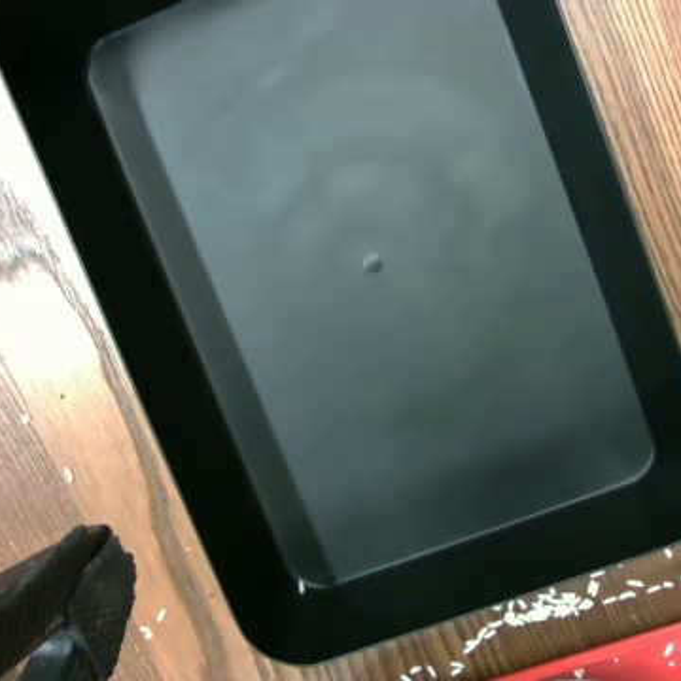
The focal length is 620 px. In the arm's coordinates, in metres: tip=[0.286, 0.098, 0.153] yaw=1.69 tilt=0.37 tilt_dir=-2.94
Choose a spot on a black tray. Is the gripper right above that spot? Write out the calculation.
Black tray: pixel (333, 190)
Where the gripper would land: (434, 389)
Gap right in the picture ≈ -0.042 m
Gap up in the picture ≈ 0.082 m
Picture right, in the arm's axes = (cos(yaw), sin(yaw)) = (cos(1.69), sin(1.69)) = (-0.119, 0.993)
Picture up, in the arm's axes = (-sin(yaw), cos(yaw)) = (-0.993, -0.119)
Move = gap right × picture right + gap up × picture up = -0.042 × (-0.119, 0.993) + 0.082 × (-0.993, -0.119) = (-0.076, -0.051) m
Target = tip + move = (0.286, 0.098) + (-0.076, -0.051) = (0.210, 0.047) m
Distance to move = √((-0.076)² + (-0.051)²) = 0.092 m
Lined up (within 0.02 m)? 0.092 ≥ 0.02, so no
